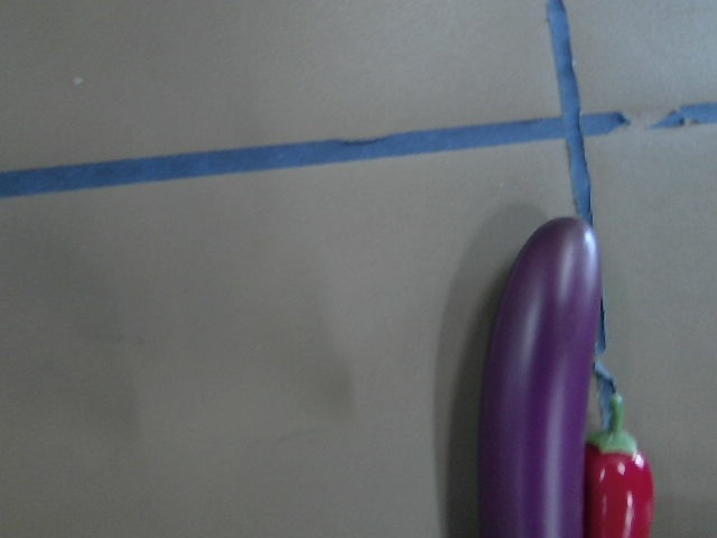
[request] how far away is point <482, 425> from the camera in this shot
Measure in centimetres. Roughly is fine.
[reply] approximately 22 centimetres
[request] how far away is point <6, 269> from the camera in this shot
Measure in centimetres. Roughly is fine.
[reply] approximately 20 centimetres
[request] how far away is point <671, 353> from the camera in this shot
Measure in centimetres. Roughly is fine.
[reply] approximately 25 centimetres
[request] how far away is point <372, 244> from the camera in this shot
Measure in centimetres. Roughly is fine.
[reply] approximately 23 centimetres
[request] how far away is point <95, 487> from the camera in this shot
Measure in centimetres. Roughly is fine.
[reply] approximately 21 centimetres
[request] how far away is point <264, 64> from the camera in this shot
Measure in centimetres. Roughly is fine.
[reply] approximately 22 centimetres
